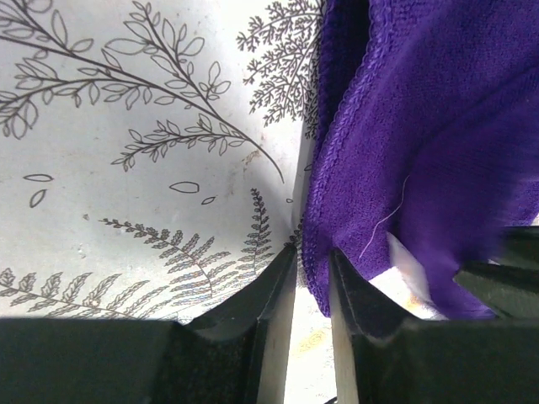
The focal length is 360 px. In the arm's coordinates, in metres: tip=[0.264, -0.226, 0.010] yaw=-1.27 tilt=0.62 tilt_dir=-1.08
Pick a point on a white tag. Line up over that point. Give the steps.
White tag: pixel (403, 261)
Spot straight below the gripper: (311, 253)
Offset right in the picture ≈ 0.051 m
Offset up in the picture ≈ -0.034 m
Picture right, in the arm's axes = (cos(yaw), sin(yaw)) = (cos(-1.27), sin(-1.27)) = (0.296, -0.955)
Picture up, in the arm's axes = (-sin(yaw), cos(yaw)) = (0.955, 0.296)
Move = offset right * picture right + offset up * picture up = 0.051 * (0.296, -0.955) + (-0.034) * (0.955, 0.296) = (-0.017, -0.059) m
Goal = tip + move = (0.264, -0.226) + (-0.017, -0.059) = (0.247, -0.285) m
Length of the move = sqrt((-0.017)^2 + (-0.059)^2) = 0.061 m
Lined up before moving (within 0.02 m)? 0.061 >= 0.02, so no
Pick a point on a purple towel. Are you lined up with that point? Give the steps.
Purple towel: pixel (485, 96)
Spot straight below the gripper: (311, 253)
Offset right in the picture ≈ 0.087 m
Offset up in the picture ≈ 0.046 m
Picture right, in the arm's axes = (cos(yaw), sin(yaw)) = (cos(-1.27), sin(-1.27)) = (0.296, -0.955)
Picture up, in the arm's axes = (-sin(yaw), cos(yaw)) = (0.955, 0.296)
Move = offset right * picture right + offset up * picture up = 0.087 * (0.296, -0.955) + 0.046 * (0.955, 0.296) = (0.070, -0.069) m
Goal = tip + move = (0.264, -0.226) + (0.070, -0.069) = (0.334, -0.295) m
Length of the move = sqrt(0.070^2 + (-0.069)^2) = 0.098 m
Lined up (within 0.02 m)? 0.098 >= 0.02, so no
